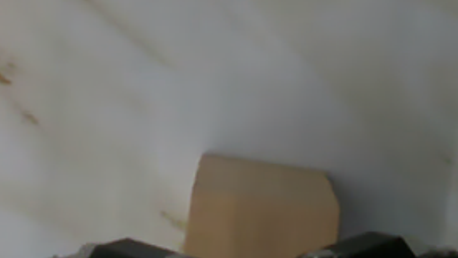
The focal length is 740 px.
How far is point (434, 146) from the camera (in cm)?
35.4
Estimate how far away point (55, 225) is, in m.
0.352
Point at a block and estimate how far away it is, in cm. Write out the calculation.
Pixel: (263, 212)
Endpoints: (191, 209), (338, 231)
Size in pixels = √((338 - 191)² + (231 - 209)²) = 149 px
Real size ≈ 5.8 cm
Distance from the camera = focal length × real size / size in pixels = 740 × 5.8 / 149 = 28.8 cm
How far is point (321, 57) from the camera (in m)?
0.350
